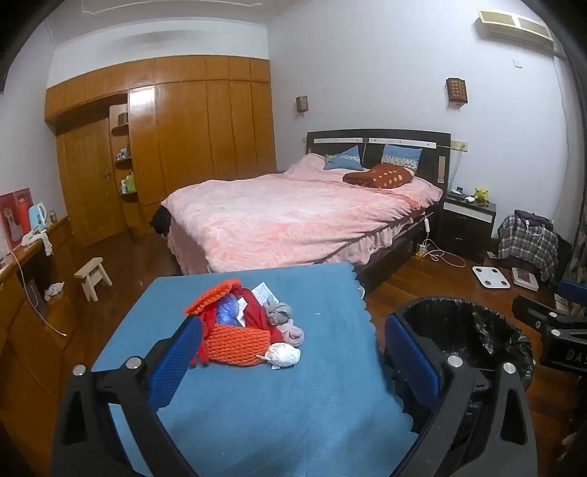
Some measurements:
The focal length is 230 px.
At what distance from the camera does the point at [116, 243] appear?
The depth is 94.0 inches.
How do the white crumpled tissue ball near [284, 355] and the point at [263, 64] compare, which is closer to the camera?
Pretty sure it's the white crumpled tissue ball near [284, 355].
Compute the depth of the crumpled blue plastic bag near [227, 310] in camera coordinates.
It's roughly 15.1 inches from the lens.
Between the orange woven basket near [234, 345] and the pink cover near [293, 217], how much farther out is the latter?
My estimate is 25.2 inches.
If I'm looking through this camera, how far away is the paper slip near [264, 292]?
About 18.4 inches.
